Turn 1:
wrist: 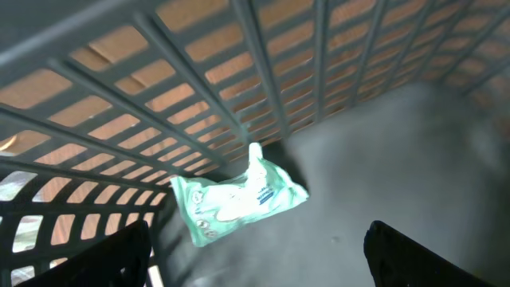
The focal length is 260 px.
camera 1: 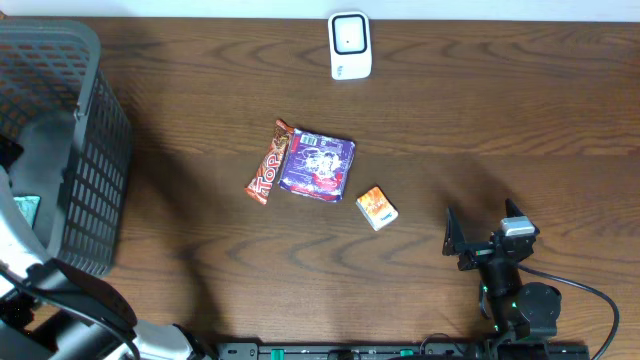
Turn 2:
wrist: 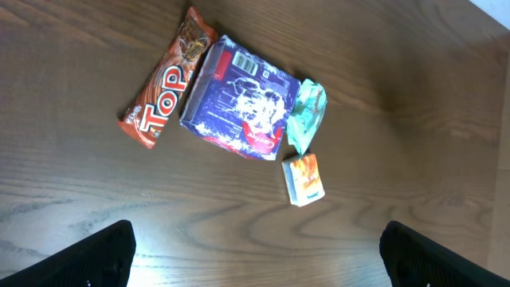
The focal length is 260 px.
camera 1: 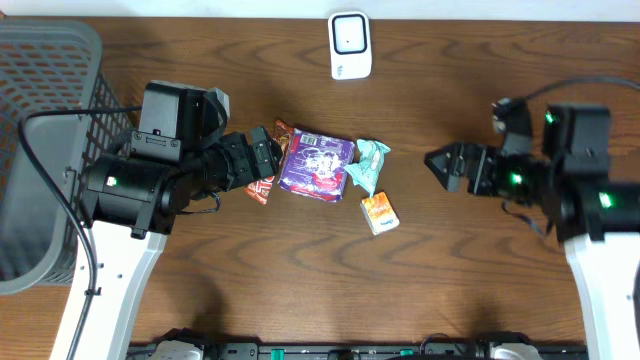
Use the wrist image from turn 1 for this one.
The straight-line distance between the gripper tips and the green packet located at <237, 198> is 15.1 cm.
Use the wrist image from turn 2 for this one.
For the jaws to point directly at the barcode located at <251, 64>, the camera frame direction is up.
